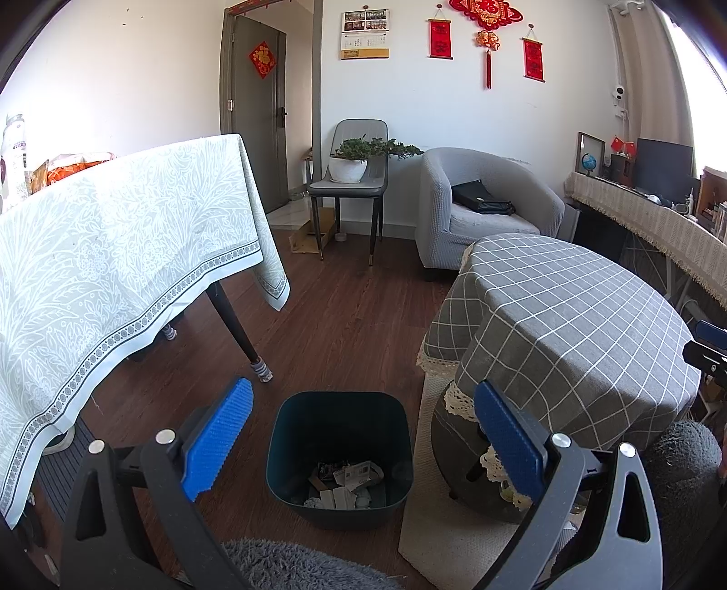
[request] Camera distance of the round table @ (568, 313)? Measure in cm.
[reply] About 28.5 centimetres
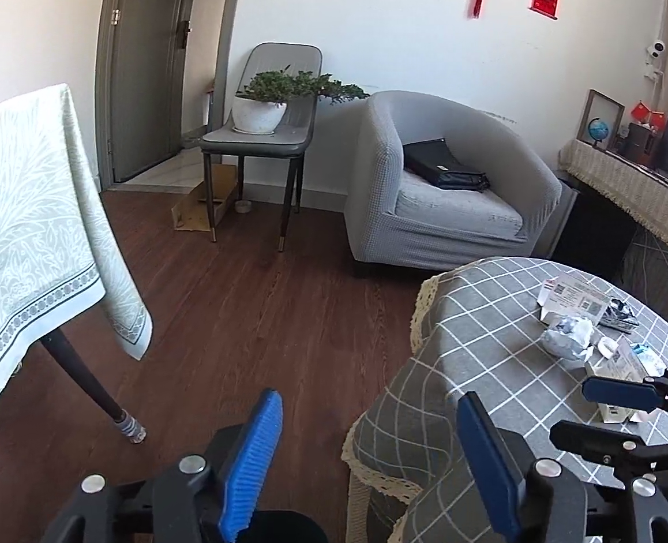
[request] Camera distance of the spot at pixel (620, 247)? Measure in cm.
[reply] About 139.3 centimetres
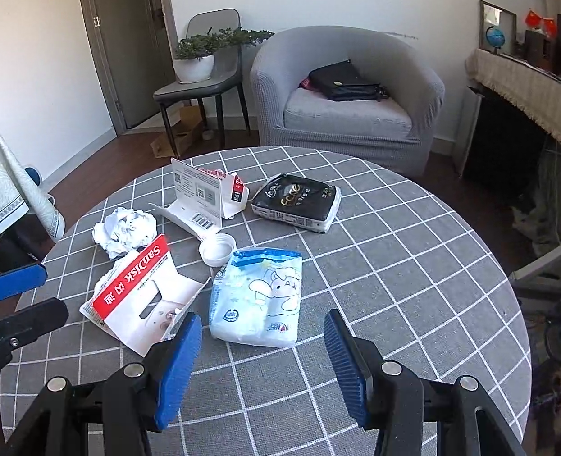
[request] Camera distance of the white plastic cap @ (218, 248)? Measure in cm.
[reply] About 23.3 centimetres
